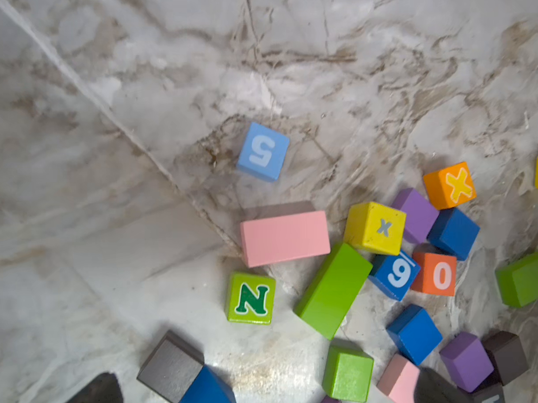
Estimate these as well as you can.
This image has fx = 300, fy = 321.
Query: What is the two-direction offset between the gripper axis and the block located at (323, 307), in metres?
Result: 0.039 metres to the right, 0.061 metres down.
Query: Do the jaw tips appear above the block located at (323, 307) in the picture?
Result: No.
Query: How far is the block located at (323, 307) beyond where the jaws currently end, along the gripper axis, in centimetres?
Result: ~9.8 centimetres.
